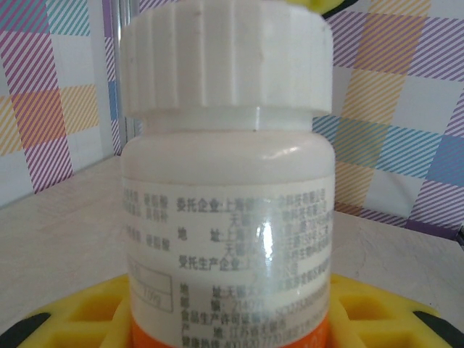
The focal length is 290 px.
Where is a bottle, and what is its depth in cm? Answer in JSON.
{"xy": [225, 181], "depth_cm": 4.5}
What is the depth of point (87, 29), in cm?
54.1
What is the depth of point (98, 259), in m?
0.368
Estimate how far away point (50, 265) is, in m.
0.350
